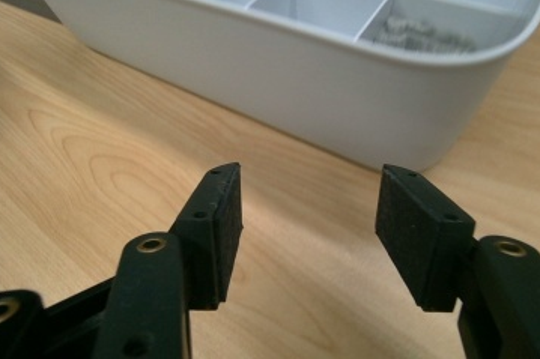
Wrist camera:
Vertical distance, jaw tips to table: 0.05 m.
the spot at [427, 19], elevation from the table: 0.04 m.
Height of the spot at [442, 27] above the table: 0.04 m.
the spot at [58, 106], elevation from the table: 0.00 m.
